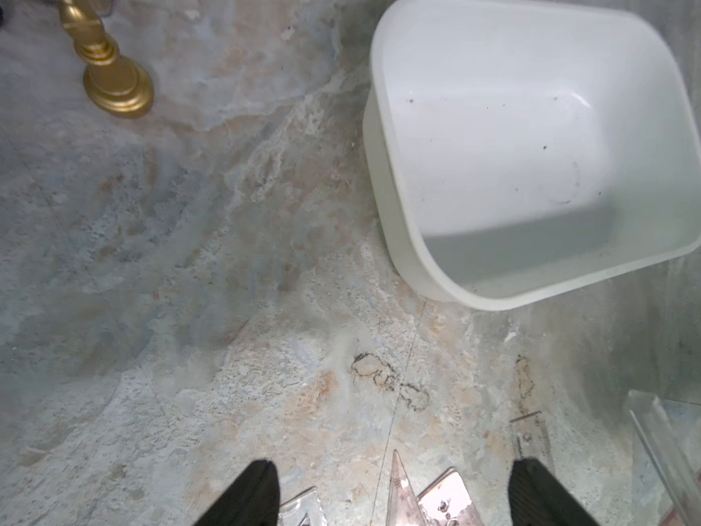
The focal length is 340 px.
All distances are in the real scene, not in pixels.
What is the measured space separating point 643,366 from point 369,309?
24.9 cm

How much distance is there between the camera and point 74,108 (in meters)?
0.198

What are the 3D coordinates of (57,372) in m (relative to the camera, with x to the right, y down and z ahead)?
(-0.135, 0.049, 0.176)

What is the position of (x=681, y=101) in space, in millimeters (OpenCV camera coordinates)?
(241, -111, 223)

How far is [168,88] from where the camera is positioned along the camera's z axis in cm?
21.1

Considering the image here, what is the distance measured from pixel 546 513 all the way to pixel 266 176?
20.0 cm

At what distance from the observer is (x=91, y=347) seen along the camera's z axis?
180 mm

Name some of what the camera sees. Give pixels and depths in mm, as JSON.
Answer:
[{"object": "box", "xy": [519, 259], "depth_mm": 244}]

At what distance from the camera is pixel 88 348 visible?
0.589ft

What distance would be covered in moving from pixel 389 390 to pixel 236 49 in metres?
0.216

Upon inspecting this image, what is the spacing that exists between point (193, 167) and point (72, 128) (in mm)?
56

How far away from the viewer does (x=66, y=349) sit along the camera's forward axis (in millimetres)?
178

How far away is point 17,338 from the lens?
17.5cm

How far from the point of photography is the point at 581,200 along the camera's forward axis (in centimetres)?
26.6

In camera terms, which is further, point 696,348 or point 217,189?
point 696,348

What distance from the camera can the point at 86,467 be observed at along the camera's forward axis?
0.170 metres

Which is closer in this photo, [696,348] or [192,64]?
[192,64]
